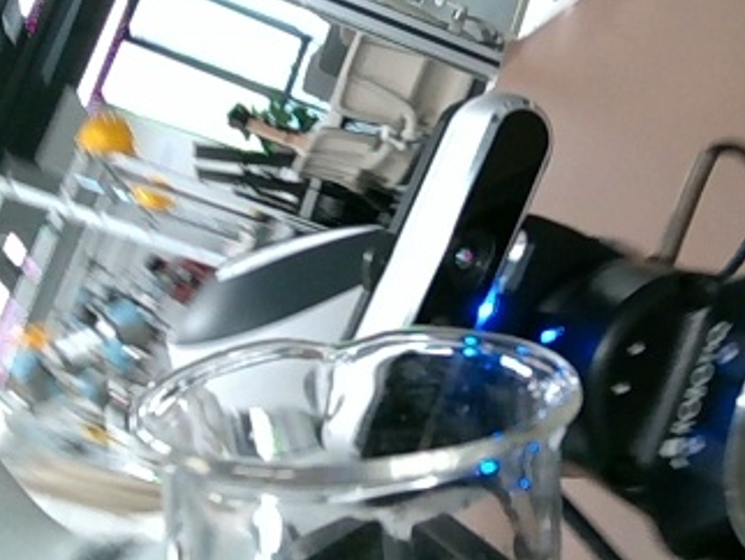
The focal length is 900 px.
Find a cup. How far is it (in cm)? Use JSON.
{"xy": [362, 491], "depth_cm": 9.3}
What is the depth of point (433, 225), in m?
0.23
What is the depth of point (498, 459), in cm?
9.7
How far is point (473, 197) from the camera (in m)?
0.22
